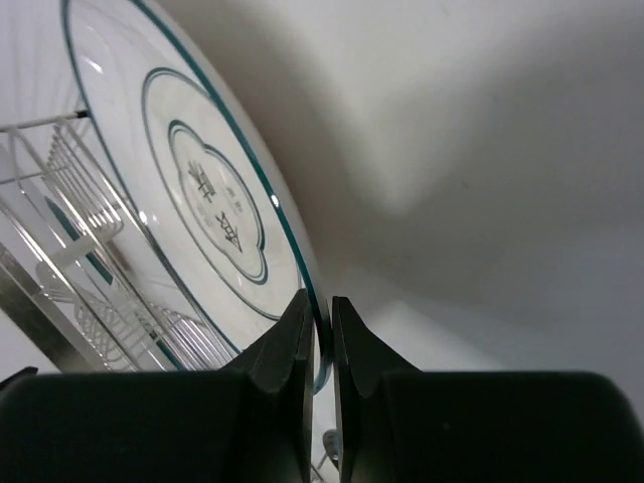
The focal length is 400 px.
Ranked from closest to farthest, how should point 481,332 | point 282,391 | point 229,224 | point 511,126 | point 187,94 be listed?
point 282,391
point 511,126
point 481,332
point 187,94
point 229,224

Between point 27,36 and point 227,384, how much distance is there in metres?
0.364

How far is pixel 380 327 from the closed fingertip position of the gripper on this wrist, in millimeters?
37

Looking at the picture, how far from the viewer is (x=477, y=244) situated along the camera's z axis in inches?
4.33

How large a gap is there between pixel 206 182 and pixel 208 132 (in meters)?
0.038

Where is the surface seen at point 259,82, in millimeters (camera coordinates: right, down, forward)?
(-24, -55, 133)

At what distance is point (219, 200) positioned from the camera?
0.668ft

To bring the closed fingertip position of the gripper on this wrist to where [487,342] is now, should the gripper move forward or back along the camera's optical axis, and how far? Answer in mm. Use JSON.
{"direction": "back", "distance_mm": 18}

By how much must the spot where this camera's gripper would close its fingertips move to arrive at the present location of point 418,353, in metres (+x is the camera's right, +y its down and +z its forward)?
(0.040, 0.023, 0.016)

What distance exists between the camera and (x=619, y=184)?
0.077 m

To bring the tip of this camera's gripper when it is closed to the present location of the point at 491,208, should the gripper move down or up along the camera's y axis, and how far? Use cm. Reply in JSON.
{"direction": "up", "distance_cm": 3.1}

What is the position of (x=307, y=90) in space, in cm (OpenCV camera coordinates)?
(-0.7, -4.7, 12.0)

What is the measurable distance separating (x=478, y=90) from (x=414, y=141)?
0.074ft

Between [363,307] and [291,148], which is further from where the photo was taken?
[363,307]

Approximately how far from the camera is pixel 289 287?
0.198m

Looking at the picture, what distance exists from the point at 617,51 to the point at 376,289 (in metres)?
0.108

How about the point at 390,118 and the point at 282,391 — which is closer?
the point at 282,391

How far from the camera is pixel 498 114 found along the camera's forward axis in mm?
85

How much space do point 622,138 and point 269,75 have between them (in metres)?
0.098

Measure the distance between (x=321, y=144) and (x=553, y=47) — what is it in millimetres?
73

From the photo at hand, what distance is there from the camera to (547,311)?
0.350ft

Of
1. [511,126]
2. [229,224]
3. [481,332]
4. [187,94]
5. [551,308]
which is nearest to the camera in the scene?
[511,126]

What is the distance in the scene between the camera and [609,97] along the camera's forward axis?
7.0 centimetres

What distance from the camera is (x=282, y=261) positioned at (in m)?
0.188

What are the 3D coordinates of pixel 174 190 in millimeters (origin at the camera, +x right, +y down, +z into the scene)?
(-94, -34, 241)

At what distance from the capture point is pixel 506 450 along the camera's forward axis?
0.099 feet

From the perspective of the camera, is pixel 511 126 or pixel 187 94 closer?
pixel 511 126
